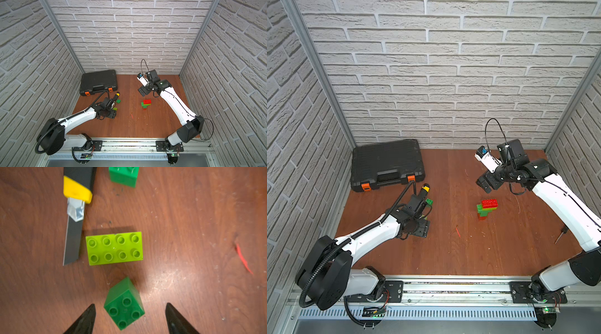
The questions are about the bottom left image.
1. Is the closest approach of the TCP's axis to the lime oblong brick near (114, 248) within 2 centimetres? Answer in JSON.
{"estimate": false}
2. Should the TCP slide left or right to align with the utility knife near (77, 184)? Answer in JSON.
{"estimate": "left"}
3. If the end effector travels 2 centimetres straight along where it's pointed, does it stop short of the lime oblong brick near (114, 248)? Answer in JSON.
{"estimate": true}
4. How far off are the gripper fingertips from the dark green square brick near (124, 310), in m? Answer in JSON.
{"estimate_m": 0.008}
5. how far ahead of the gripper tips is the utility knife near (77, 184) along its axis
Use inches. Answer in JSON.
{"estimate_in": 2.5}
